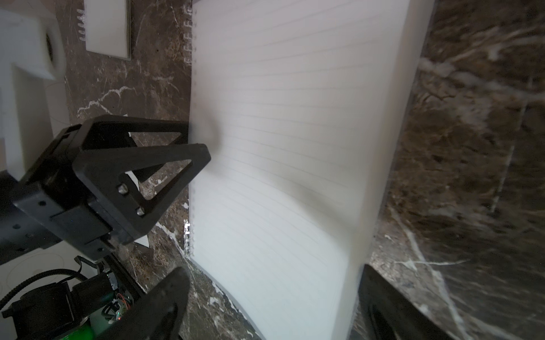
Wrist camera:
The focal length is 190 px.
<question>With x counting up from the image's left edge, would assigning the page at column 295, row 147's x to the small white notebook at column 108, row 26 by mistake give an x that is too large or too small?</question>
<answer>Too large</answer>
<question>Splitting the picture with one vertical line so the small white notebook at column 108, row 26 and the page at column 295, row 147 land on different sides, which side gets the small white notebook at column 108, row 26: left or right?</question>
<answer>Left</answer>
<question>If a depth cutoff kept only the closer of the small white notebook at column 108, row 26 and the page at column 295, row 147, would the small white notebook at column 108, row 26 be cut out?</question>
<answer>Yes</answer>
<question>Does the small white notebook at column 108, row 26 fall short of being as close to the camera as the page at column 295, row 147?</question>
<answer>Yes</answer>
